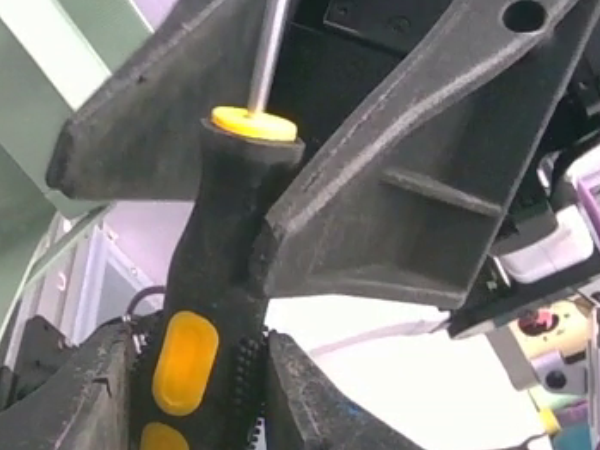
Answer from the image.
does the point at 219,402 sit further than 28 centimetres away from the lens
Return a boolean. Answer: False
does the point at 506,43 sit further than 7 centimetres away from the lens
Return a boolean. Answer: True
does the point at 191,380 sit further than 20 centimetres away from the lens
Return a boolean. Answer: False
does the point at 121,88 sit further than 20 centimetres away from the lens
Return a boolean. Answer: False
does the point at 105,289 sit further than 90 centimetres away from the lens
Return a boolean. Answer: False
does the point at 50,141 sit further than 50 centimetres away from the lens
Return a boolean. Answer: False
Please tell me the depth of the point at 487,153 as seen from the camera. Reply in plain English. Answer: The camera is 16.8 centimetres from the point at 487,153.
